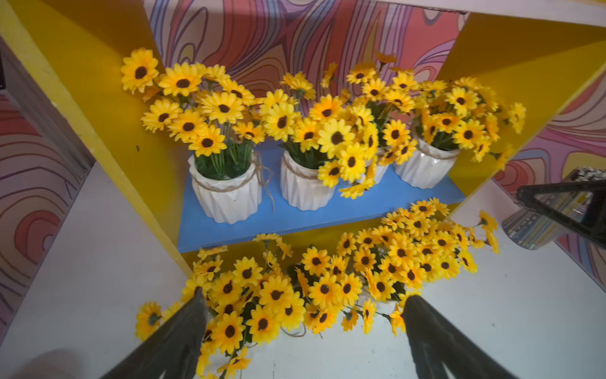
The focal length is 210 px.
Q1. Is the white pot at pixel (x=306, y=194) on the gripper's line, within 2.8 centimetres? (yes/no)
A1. No.

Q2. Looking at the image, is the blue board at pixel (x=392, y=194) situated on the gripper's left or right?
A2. Right.

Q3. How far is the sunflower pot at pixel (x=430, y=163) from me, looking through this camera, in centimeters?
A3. 35.7 centimetres.

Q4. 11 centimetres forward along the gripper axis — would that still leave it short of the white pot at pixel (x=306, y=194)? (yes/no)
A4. Yes.

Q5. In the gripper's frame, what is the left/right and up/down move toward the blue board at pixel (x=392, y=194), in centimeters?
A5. 15.8 centimetres right, 9.4 centimetres down.

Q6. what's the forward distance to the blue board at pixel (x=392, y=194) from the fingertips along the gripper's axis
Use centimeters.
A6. 27.0 centimetres.

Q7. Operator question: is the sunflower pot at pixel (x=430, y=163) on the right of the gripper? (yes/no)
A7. Yes.

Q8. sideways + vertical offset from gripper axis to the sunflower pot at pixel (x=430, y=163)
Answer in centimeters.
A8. 21.3 centimetres right, 4.1 centimetres down.

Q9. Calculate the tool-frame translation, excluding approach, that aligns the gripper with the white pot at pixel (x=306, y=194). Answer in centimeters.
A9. 0.3 centimetres right, 5.9 centimetres down.

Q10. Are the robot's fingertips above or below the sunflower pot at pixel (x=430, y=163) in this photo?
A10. Below.

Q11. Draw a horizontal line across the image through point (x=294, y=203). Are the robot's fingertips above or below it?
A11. Below.

